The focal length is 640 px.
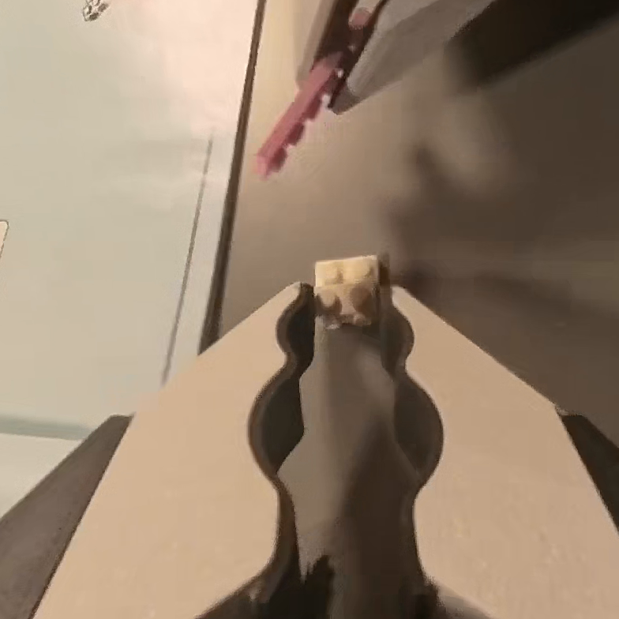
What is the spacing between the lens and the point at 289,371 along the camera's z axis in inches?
4.11

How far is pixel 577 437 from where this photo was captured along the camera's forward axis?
8.8 cm

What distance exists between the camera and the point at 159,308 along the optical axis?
0.573ft

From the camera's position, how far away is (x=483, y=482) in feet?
0.266

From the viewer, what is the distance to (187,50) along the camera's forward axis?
20.3 cm

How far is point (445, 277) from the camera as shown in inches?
5.99
